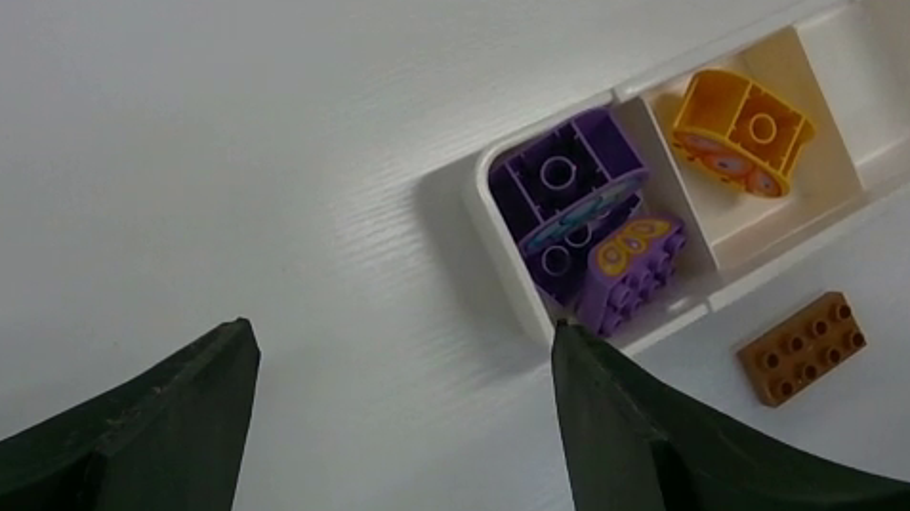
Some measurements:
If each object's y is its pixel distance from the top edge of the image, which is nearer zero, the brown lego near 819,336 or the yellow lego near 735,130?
The yellow lego.
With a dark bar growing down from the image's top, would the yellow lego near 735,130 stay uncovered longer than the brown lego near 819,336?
No.
